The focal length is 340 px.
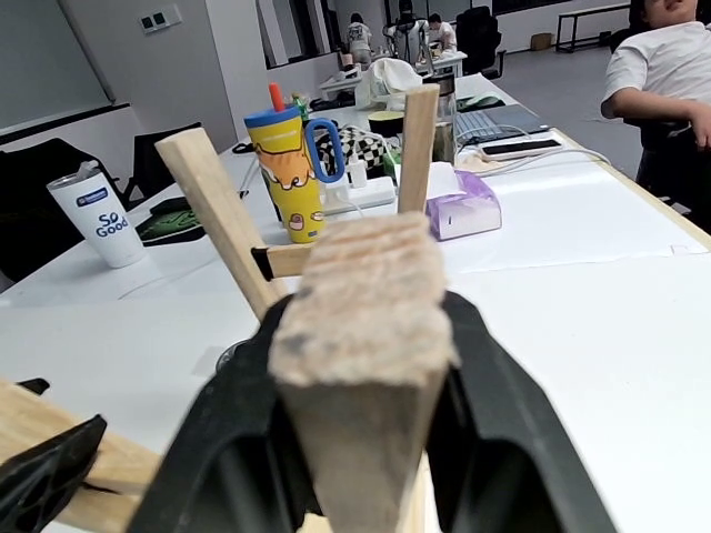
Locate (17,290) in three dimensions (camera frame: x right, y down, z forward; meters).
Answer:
(-0.659, 0.017, 0.639)

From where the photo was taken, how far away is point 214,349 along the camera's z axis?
0.391 meters

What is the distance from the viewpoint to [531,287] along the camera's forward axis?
1.237 ft

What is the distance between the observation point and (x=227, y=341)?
1.308ft

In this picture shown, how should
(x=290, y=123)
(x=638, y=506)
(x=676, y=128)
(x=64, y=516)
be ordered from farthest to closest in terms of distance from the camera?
1. (x=676, y=128)
2. (x=290, y=123)
3. (x=638, y=506)
4. (x=64, y=516)

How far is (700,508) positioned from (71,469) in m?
0.321

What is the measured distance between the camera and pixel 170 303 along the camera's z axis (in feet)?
1.618

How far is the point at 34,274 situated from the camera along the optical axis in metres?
0.686

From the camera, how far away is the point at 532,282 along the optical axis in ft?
1.259

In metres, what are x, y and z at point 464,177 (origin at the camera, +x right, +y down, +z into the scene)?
(0.156, -0.159, 0.514)

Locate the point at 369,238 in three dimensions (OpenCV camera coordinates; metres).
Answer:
(0.002, -0.010, 0.076)

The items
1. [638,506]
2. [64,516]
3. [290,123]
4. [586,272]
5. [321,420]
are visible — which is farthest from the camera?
[290,123]

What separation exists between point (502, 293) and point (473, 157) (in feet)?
1.573

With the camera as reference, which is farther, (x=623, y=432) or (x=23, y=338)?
(x=23, y=338)

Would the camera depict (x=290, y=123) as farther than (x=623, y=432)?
Yes

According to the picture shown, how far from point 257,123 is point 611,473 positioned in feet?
1.736

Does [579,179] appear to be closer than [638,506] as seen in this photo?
No

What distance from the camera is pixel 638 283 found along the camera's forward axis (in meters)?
0.350

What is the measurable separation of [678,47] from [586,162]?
954 mm

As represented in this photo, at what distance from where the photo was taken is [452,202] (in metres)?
0.473

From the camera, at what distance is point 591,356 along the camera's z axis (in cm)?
29.0

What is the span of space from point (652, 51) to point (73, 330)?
1763 millimetres

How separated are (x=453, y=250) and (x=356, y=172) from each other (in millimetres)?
295
